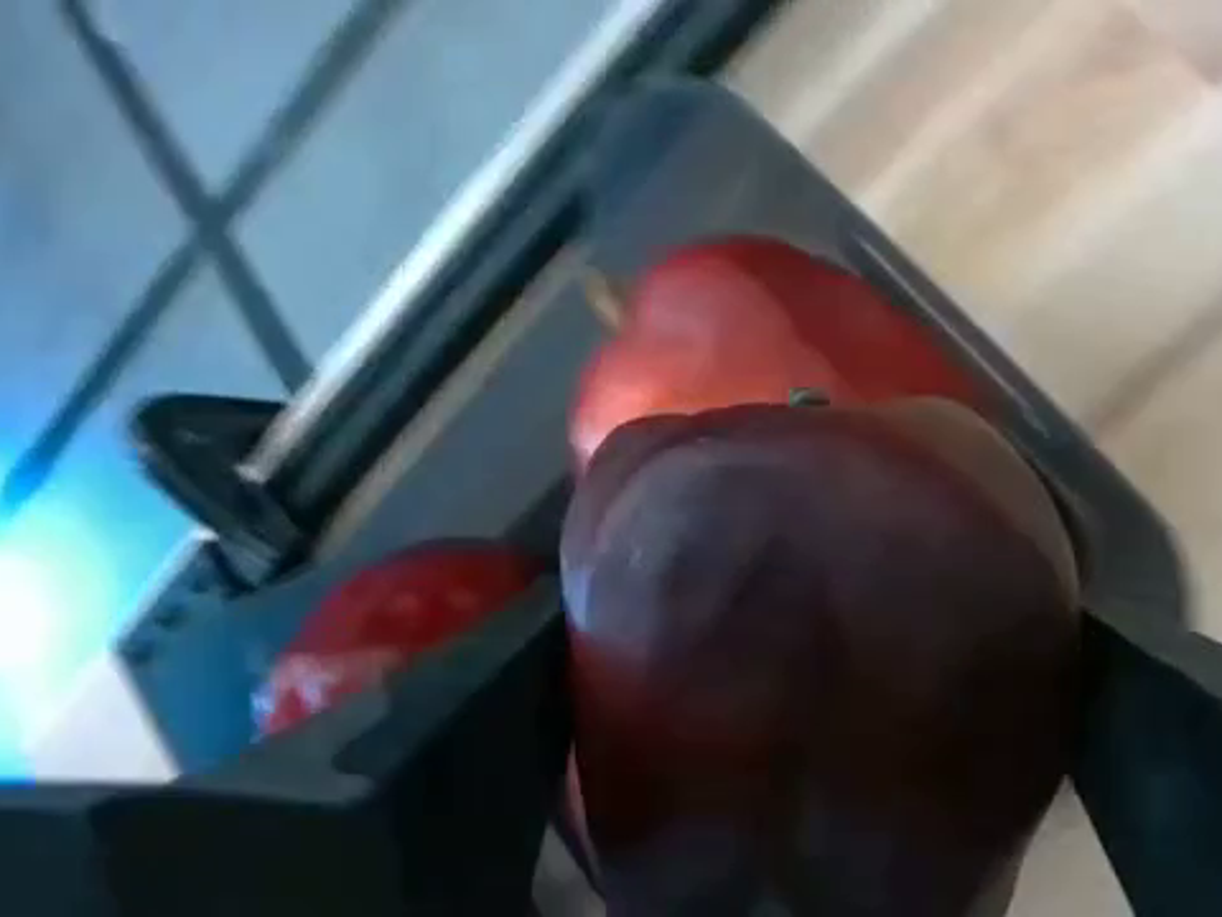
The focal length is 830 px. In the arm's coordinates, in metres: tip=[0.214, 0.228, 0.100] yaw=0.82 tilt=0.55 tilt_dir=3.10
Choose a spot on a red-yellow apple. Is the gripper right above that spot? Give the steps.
Red-yellow apple: at (742, 317)
Where the gripper would land: (811, 611)
Error right in the image ≈ -0.024 m
Error up in the image ≈ 0.050 m
Image right, in the arm's axes = (cos(yaw), sin(yaw)) = (cos(0.82), sin(0.82)) = (0.682, 0.731)
Image up, in the arm's axes = (-sin(yaw), cos(yaw)) = (-0.731, 0.682)
Move = error right · image right + error up · image up = -0.024 · (0.682, 0.731) + 0.050 · (-0.731, 0.682) = (-0.053, 0.017) m
Goal = tip + move = (0.214, 0.228) + (-0.053, 0.017) = (0.161, 0.245) m
Distance to move = √((-0.053)² + 0.017²) = 0.056 m
Lined up (within 0.02 m)? 0.056 ≥ 0.02, so no
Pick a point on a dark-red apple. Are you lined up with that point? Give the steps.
Dark-red apple: at (818, 648)
Where the gripper would land: (811, 611)
Error right in the image ≈ 0.008 m
Error up in the image ≈ 0.000 m
Image right, in the arm's axes = (cos(yaw), sin(yaw)) = (cos(0.82), sin(0.82)) = (0.682, 0.731)
Image up, in the arm's axes = (-sin(yaw), cos(yaw)) = (-0.731, 0.682)
Move = error right · image right + error up · image up = 0.008 · (0.682, 0.731) + 0.000 · (-0.731, 0.682) = (0.005, 0.006) m
Goal = tip + move = (0.214, 0.228) + (0.005, 0.006) = (0.219, 0.234) m
Distance to move = √(0.005² + 0.006²) = 0.008 m
Lined up (within 0.02 m)? 0.008 < 0.02, so yes
